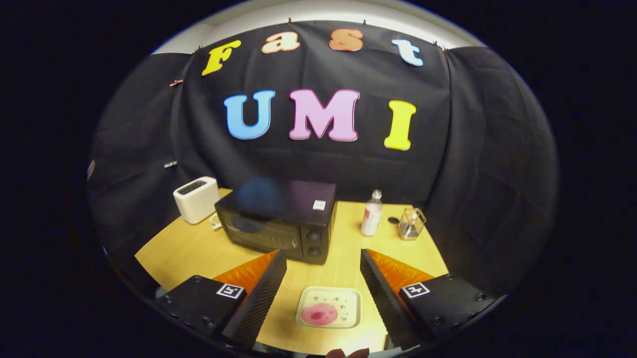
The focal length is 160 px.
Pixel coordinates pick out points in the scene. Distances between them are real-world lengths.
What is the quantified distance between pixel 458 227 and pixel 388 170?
1.962 feet

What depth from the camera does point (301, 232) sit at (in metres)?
0.357

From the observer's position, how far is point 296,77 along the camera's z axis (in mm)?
660

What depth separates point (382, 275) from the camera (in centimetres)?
8.9

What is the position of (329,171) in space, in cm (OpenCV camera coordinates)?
(3.4, -8.6, 88.6)

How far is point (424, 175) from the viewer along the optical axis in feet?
2.764

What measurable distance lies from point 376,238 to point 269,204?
1.275 ft

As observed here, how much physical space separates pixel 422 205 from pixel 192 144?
1.649 meters

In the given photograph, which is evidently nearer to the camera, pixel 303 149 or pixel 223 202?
pixel 223 202

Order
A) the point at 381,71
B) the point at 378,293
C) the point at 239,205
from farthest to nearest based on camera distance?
the point at 381,71 → the point at 239,205 → the point at 378,293

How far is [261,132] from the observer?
31.90 inches

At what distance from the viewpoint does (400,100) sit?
671mm

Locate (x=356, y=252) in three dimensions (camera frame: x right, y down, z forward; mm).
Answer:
(105, 244, 472)

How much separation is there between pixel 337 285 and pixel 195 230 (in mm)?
596

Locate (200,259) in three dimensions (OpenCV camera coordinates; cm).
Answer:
(-40.6, 28.2, 36.7)

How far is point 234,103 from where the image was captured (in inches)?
28.75

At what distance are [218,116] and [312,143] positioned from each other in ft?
2.133

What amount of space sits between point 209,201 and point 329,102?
78.5 cm

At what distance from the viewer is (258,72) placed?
0.642 m

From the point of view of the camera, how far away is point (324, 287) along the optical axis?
0.338m

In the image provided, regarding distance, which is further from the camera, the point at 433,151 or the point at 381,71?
the point at 433,151

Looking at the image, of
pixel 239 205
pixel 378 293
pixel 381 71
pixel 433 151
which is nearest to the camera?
pixel 378 293

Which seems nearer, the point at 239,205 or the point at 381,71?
the point at 239,205
